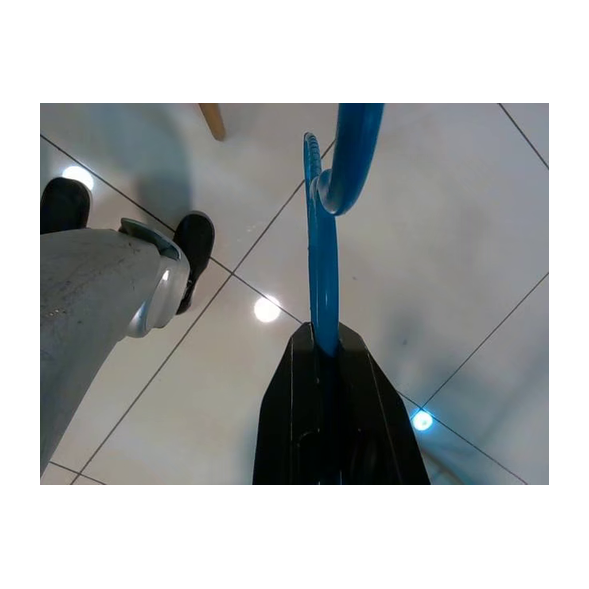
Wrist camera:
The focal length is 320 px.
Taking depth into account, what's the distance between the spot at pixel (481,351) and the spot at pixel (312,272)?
The spot at pixel (312,272) lies at a distance from the spot at pixel (481,351) of about 84.3cm.

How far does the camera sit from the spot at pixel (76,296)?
In camera coordinates, the spot at pixel (76,296) has a depth of 14.3cm.

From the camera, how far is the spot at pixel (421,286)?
The distance from the camera to the spot at pixel (421,286) comes out to 68.6cm.

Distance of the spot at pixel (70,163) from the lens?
The distance from the camera to the spot at pixel (70,163) is 54.1cm.

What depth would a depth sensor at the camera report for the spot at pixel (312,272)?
The range from the camera to the spot at pixel (312,272) is 8.4cm.

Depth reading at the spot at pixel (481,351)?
In this image, the depth of the spot at pixel (481,351) is roughly 77.9cm.

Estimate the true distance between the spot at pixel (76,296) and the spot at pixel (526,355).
The distance of the spot at pixel (76,296) from the spot at pixel (526,355) is about 97.1cm.

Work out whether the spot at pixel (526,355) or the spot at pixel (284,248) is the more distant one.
Checking the spot at pixel (526,355) against the spot at pixel (284,248), the farther from the camera turns out to be the spot at pixel (526,355).

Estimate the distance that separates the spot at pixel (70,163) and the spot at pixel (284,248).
Taking depth into account, the spot at pixel (70,163) and the spot at pixel (284,248) are 39.7cm apart.

